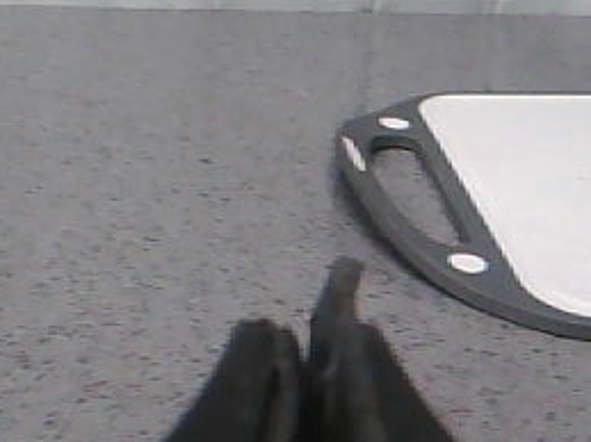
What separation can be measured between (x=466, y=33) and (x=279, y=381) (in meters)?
0.678

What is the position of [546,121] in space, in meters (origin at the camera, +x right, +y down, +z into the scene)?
(0.137, -0.054, 0.605)

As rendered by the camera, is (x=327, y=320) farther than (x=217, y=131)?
No

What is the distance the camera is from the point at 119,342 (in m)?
0.406

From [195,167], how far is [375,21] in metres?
0.278

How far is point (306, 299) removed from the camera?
44.0cm

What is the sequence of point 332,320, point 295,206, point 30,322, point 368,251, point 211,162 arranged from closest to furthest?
point 332,320
point 30,322
point 368,251
point 295,206
point 211,162

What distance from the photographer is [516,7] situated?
2.668 feet

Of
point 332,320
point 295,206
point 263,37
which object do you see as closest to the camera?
point 332,320

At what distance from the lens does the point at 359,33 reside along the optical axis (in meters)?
0.751

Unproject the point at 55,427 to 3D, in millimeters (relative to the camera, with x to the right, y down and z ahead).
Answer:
(-76, 65, 363)

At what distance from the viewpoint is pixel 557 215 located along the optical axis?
1.644 ft

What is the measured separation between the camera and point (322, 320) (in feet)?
0.415

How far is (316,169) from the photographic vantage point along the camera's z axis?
548mm

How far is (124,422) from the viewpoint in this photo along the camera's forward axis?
0.366 meters

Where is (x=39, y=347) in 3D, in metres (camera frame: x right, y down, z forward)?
(-0.090, 0.044, 0.401)

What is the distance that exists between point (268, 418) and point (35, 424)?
10.88 inches

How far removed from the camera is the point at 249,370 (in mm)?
110

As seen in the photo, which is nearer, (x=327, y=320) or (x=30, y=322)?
(x=327, y=320)

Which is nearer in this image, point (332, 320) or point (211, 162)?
point (332, 320)

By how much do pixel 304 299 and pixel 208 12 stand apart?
15.14 inches

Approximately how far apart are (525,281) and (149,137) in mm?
218

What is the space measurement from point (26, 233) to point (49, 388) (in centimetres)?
11.1
